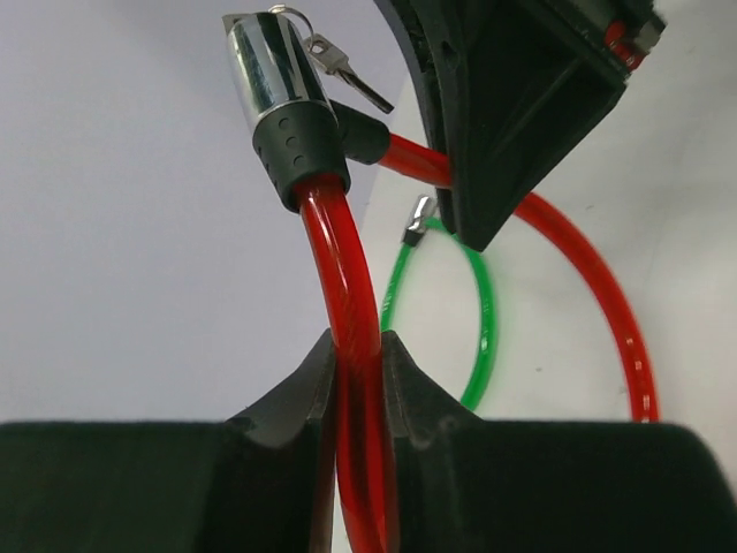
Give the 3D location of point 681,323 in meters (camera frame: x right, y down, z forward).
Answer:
(0.164, 0.021, 0.235)

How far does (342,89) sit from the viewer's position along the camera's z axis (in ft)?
2.124

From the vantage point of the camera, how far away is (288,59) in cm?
12.3

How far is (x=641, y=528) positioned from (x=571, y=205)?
330 millimetres

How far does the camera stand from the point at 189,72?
562 millimetres

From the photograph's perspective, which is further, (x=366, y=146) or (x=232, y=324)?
(x=232, y=324)

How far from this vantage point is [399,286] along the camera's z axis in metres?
0.515

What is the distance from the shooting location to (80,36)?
0.511m

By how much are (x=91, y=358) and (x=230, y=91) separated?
380 mm

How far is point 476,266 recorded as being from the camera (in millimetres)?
383

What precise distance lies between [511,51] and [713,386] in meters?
0.185

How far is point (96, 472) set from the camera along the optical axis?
32 millimetres

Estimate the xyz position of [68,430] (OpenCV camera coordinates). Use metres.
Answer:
(-0.024, 0.012, 0.035)

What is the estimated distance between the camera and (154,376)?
57.0 centimetres

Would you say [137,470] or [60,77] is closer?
[137,470]

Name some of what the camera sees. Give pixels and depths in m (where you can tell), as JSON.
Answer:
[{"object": "red cable", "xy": [351, 288]}, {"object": "chrome lock cylinder", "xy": [267, 73], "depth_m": 0.121}]

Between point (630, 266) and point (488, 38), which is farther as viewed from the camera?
point (630, 266)

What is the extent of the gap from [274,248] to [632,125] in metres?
0.454
